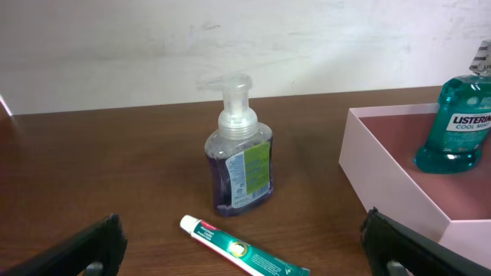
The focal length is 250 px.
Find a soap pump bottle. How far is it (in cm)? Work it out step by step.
Position in the image: (239, 142)
Opposite edges: (205, 148), (271, 140)
Span in pixels = sqrt((271 - 205)**2 + (148 - 140)**2) = 66 px
Real span ~ 7.2 cm
Distance from the camera = focal length * real span / span in pixels = 250 * 7.2 / 66 = 27.3 cm
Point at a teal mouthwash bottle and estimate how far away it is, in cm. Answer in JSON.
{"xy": [449, 154], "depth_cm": 32.8}
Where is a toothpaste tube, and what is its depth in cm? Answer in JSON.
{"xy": [253, 260], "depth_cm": 24.1}
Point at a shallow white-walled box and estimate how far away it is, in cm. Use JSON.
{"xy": [389, 181], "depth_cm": 24.7}
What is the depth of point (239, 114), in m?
0.250
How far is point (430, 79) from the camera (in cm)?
61.8
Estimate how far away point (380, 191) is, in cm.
26.4
